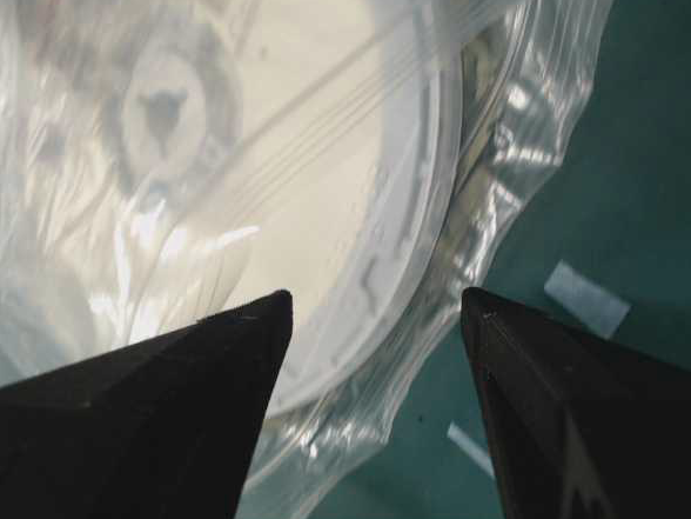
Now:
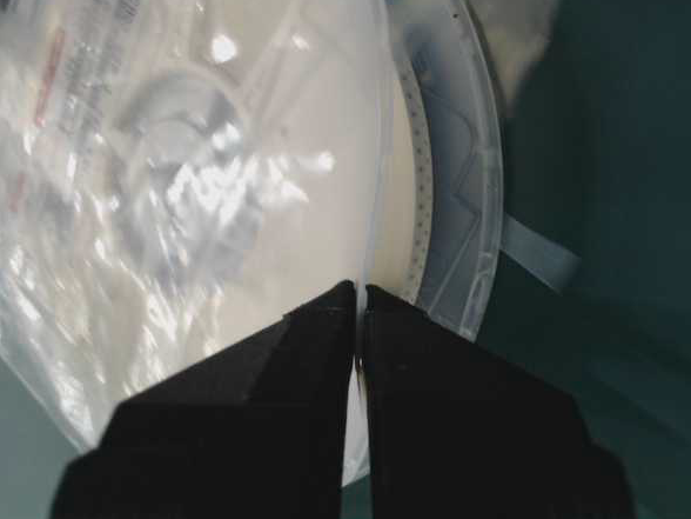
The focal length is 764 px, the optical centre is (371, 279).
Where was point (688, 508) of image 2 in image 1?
out of view
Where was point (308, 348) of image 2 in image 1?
on the gripper
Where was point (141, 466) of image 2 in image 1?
on the gripper
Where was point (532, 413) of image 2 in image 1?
on the gripper
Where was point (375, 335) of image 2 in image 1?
on the gripper
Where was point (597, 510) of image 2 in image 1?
on the gripper
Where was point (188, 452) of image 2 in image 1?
on the gripper
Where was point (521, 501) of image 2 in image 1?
on the gripper
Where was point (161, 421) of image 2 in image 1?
on the gripper
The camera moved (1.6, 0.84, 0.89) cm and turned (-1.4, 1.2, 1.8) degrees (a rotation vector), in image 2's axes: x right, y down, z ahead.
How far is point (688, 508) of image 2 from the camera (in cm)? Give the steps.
In image 1: out of view, so can't triangulate
Depth by eye ≈ 15.0 cm
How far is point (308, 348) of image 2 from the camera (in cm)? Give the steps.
In image 1: it moves with the camera, so can't triangulate
Depth by eye ≈ 11.0 cm
